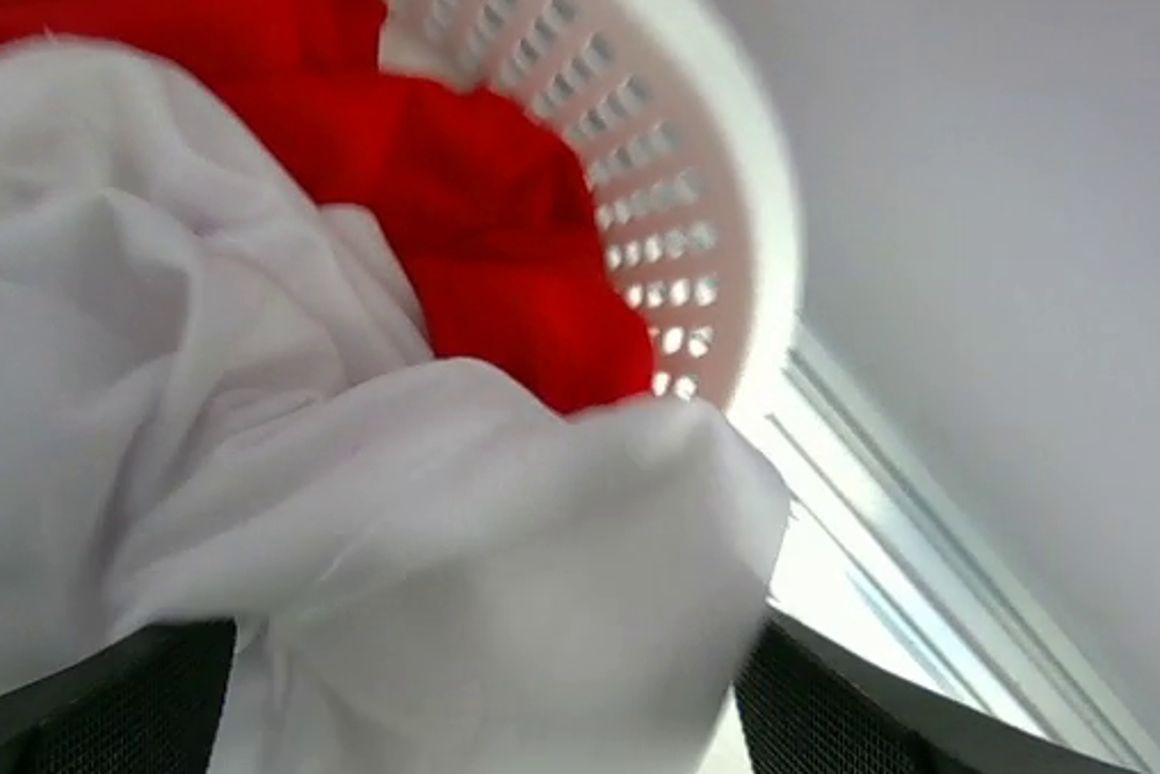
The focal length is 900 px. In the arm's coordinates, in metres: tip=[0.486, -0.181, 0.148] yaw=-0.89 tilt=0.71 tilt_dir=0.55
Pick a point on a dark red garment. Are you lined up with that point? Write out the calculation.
Dark red garment: at (476, 195)
Spot straight below the gripper: (483, 604)
Gap right in the picture ≈ 0.006 m
Gap up in the picture ≈ 0.077 m
Picture right, in the arm's axes = (cos(yaw), sin(yaw)) = (cos(-0.89), sin(-0.89)) = (0.629, -0.777)
Picture up, in the arm's axes = (-sin(yaw), cos(yaw)) = (0.777, 0.629)
Move = gap right × picture right + gap up × picture up = 0.006 × (0.629, -0.777) + 0.077 × (0.777, 0.629) = (0.064, 0.044) m
Goal = tip + move = (0.486, -0.181) + (0.064, 0.044) = (0.550, -0.137) m
Length of the move = √(0.064² + 0.044²) = 0.078 m
Lined up (within 0.02 m)? 0.078 ≥ 0.02, so no
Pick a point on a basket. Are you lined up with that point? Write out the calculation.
Basket: at (599, 39)
Spot straight below the gripper: (483, 604)
Gap right in the picture ≈ 0.033 m
Gap up in the picture ≈ 0.109 m
Picture right, in the arm's axes = (cos(yaw), sin(yaw)) = (cos(-0.89), sin(-0.89)) = (0.629, -0.777)
Picture up, in the arm's axes = (-sin(yaw), cos(yaw)) = (0.777, 0.629)
Move = gap right × picture right + gap up × picture up = 0.033 × (0.629, -0.777) + 0.109 × (0.777, 0.629) = (0.105, 0.043) m
Goal = tip + move = (0.486, -0.181) + (0.105, 0.043) = (0.591, -0.138) m
Length of the move = √(0.105² + 0.043²) = 0.113 m
Lined up (within 0.02 m)? 0.113 ≥ 0.02, so no
